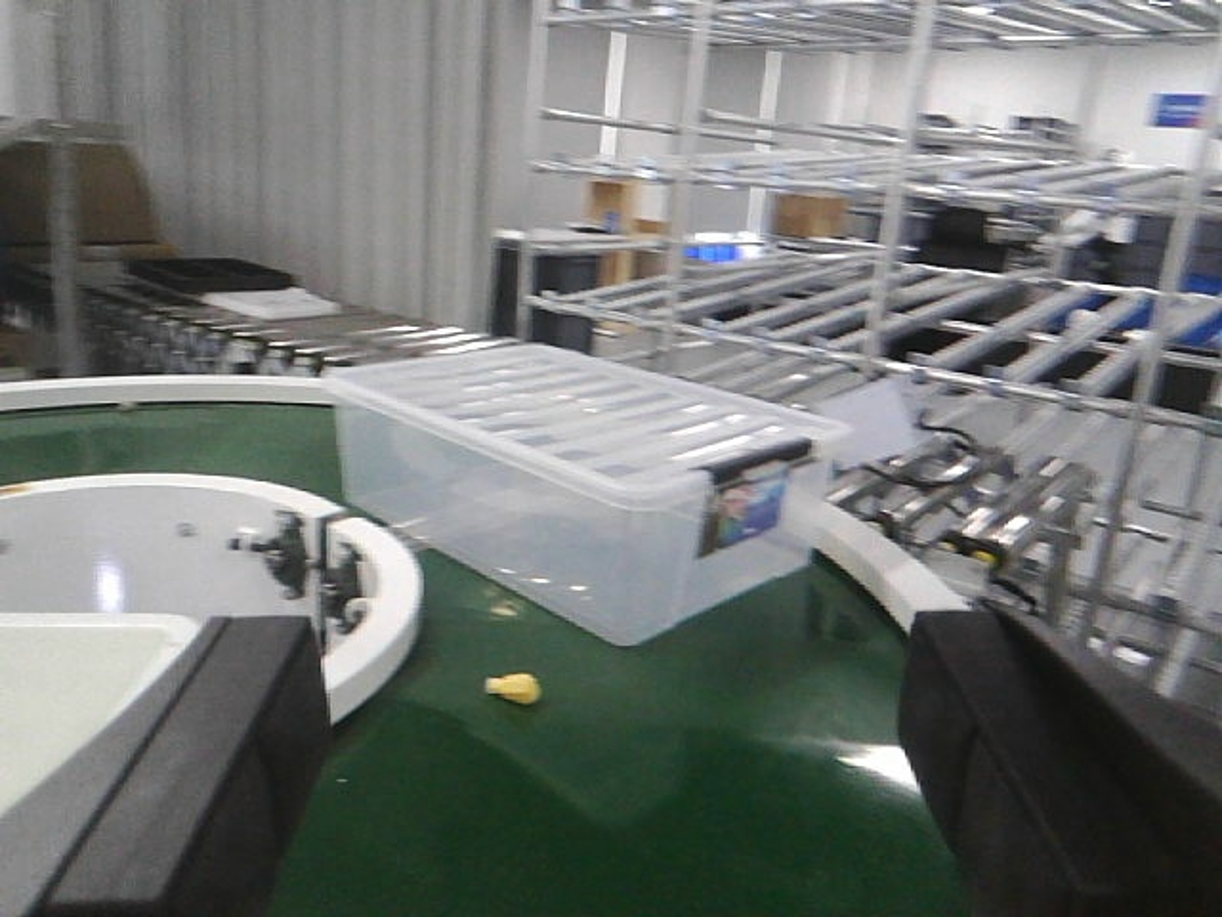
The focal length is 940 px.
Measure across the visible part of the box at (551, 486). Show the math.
Actual size ≈ 61.4 cm
Edges: (339, 431), (808, 554)
Size in pixels = sqrt((808 - 339)^2 + (554 - 431)^2) = 485 px
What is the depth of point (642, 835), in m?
0.671
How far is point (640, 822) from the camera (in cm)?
68.4
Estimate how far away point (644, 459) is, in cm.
95.8
